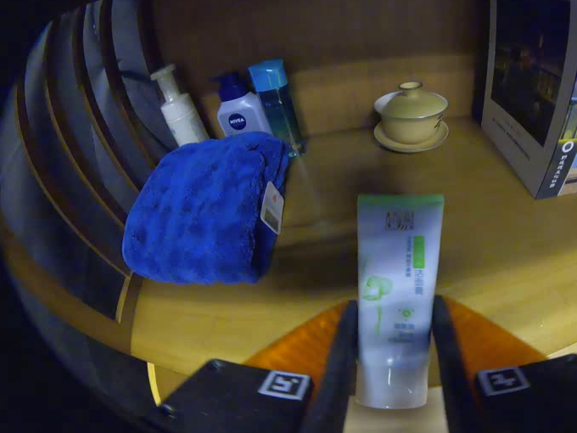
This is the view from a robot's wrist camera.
<question>depth from camera for point 373,87</question>
<answer>It's about 31.7 centimeters away.</answer>
<question>If I'm looking through this camera, how far away is point 278,233?</question>
<answer>Around 27.0 centimeters.</answer>
<question>Range to point 376,139?</question>
<answer>Estimated at 34.0 centimeters.</answer>
<question>i need the depth for point 531,204</question>
<answer>Maybe 18.8 centimeters.</answer>
<question>Is point 281,158 in front of point 531,149, as seen from the camera? Answer yes or no.</question>
<answer>no</answer>
<question>So how far away from us is point 326,4 in this picture?</question>
<answer>About 23.8 centimeters.</answer>
